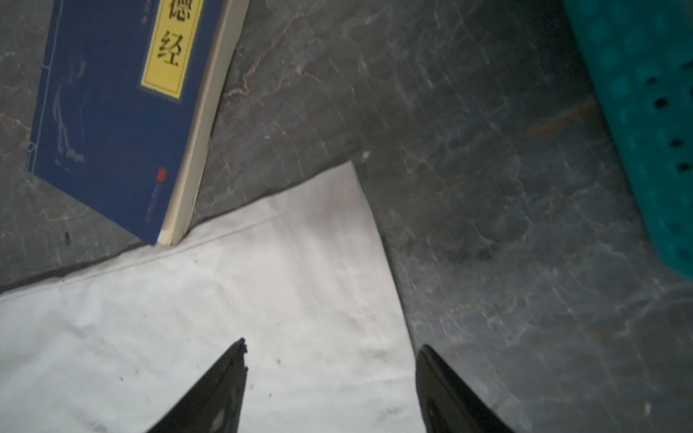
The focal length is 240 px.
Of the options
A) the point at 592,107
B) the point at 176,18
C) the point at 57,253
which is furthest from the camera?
the point at 57,253

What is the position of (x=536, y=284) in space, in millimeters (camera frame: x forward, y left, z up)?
(119, -101, -31)

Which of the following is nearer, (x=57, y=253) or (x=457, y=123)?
(x=457, y=123)

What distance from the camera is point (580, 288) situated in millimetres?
116

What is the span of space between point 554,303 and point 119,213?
9.53 inches

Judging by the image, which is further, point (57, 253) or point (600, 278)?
point (57, 253)

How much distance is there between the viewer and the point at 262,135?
143 millimetres

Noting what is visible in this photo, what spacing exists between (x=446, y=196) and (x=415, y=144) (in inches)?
1.18

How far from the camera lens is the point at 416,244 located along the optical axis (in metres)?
0.129

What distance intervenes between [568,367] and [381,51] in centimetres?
17.5

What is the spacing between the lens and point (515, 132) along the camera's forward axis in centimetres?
11.7

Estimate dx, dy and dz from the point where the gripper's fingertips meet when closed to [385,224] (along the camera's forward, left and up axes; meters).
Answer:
(0.038, -0.030, 0.046)

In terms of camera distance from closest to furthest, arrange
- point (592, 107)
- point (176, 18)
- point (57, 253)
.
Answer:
1. point (592, 107)
2. point (176, 18)
3. point (57, 253)

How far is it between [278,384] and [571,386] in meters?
0.156

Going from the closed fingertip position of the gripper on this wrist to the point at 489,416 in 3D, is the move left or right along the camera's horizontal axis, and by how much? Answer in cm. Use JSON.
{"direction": "right", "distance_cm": 4.1}

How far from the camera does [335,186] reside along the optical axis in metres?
0.136

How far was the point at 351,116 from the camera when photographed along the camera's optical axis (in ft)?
0.432

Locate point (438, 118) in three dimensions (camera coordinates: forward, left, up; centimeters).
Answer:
(12.3, -5.4, 4.6)

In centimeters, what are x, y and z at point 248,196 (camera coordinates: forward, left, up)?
(14.7, 5.1, 1.1)

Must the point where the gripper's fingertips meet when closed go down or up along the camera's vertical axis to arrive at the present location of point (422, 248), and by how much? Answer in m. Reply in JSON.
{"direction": "up", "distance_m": 0.034}

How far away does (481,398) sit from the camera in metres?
0.128

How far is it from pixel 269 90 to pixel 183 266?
0.117 metres

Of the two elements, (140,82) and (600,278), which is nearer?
(600,278)

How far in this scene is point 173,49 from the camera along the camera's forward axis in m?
0.134

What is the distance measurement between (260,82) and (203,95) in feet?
0.105

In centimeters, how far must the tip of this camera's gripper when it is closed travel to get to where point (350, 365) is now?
5.7

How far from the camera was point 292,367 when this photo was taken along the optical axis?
0.149 meters
